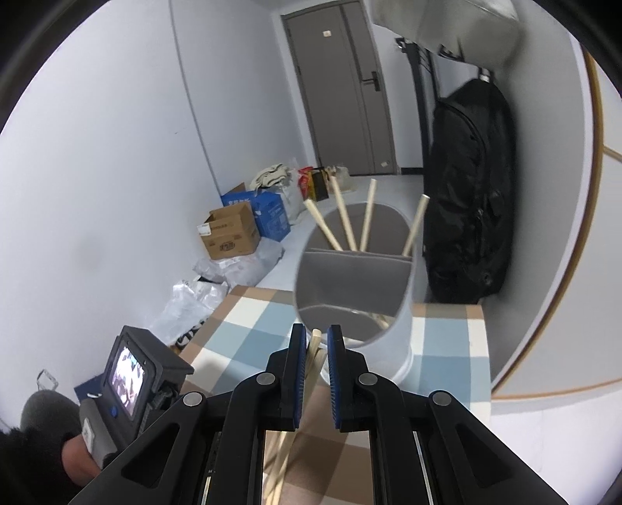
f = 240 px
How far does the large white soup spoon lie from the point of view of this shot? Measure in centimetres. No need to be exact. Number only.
Large white soup spoon not visible
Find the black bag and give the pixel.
(467, 202)
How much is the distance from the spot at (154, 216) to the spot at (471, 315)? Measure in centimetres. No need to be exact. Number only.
120
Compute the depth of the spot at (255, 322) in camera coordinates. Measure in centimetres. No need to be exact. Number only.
37
